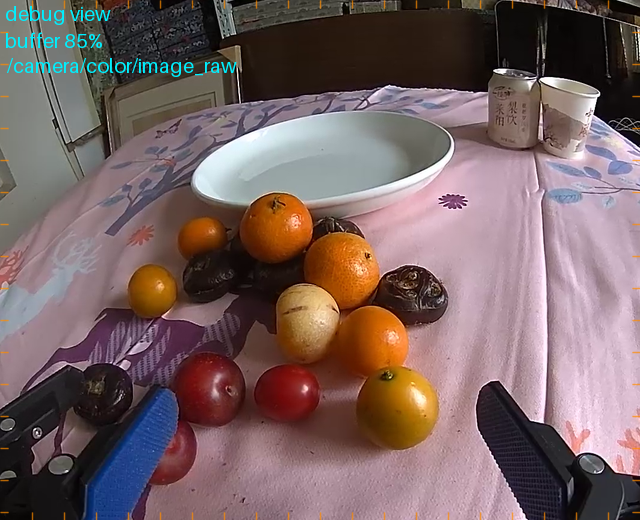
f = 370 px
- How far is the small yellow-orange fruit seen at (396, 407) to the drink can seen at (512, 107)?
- 36.4 cm
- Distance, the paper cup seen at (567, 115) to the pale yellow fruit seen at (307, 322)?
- 35.8 cm
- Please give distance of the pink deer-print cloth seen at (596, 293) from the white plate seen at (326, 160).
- 29.4 cm
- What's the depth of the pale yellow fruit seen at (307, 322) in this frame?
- 17.9 cm
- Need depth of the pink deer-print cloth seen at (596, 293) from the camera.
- 19.5 cm
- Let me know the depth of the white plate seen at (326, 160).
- 39.3 cm
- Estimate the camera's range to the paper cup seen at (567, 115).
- 31.4 cm
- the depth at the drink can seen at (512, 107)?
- 35.1 cm
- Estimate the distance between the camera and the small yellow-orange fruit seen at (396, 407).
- 13.9 cm
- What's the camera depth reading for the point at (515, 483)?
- 7.3 cm
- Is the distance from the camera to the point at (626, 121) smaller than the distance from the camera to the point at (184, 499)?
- nope
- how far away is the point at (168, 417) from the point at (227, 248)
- 19.3 cm
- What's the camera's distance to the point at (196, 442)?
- 16.0 cm
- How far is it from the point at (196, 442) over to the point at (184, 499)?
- 3.1 cm
